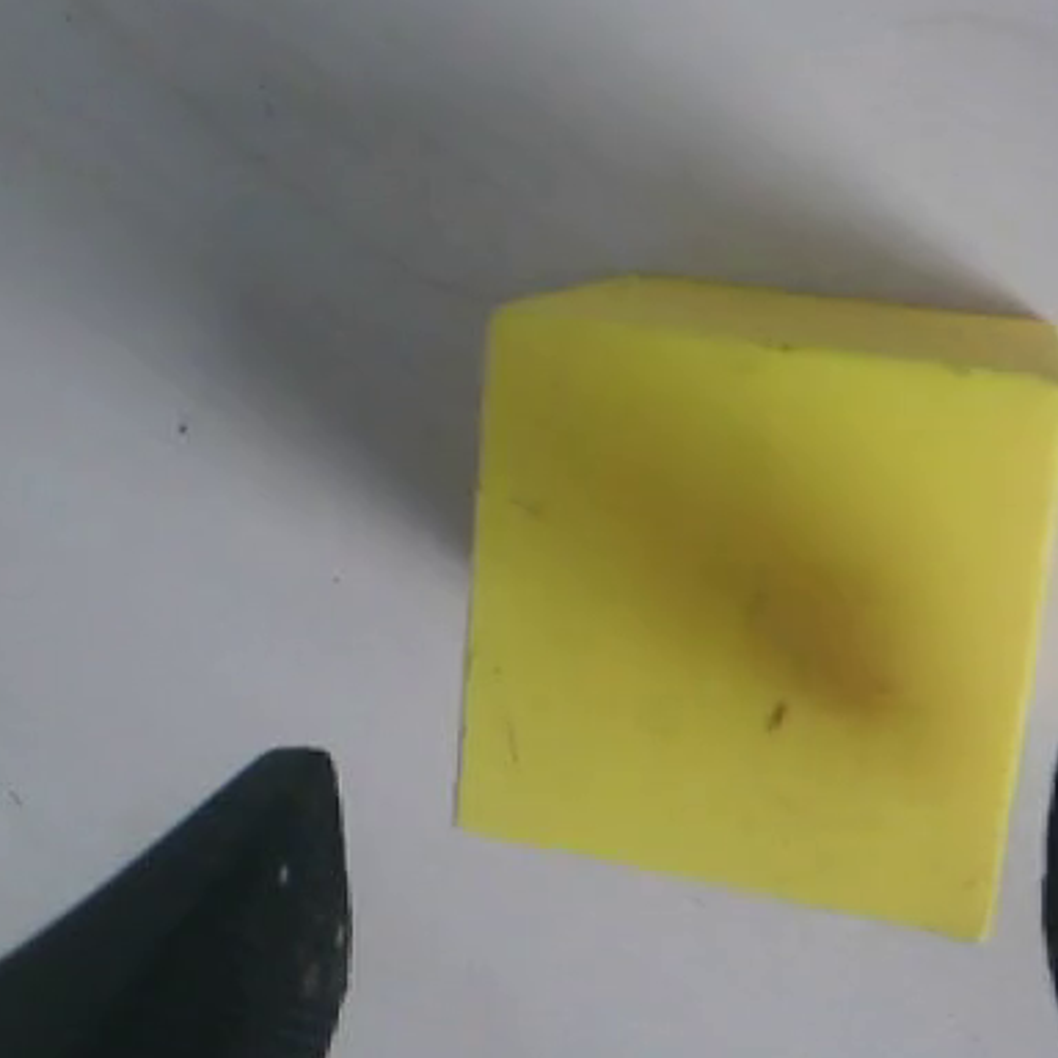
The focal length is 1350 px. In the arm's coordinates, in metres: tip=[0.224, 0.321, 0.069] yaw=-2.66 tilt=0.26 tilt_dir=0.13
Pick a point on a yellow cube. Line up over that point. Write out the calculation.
Yellow cube: pixel (767, 511)
Spot straight below the gripper: (748, 722)
Gap right in the picture ≈ 0.000 m
Gap up in the picture ≈ 0.022 m
Picture right, in the arm's axes = (cos(yaw), sin(yaw)) = (cos(-2.66), sin(-2.66)) = (-0.886, -0.463)
Picture up, in the arm's axes = (-sin(yaw), cos(yaw)) = (0.463, -0.886)
Move = gap right × picture right + gap up × picture up = 0.000 × (-0.886, -0.463) + 0.022 × (0.463, -0.886) = (0.010, -0.019) m
Target = tip + move = (0.224, 0.321) + (0.010, -0.019) = (0.234, 0.302) m
Distance to move = √(0.010² + (-0.019)²) = 0.021 m
Lined up already (within 0.02 m)? 0.021 ≥ 0.02, so no
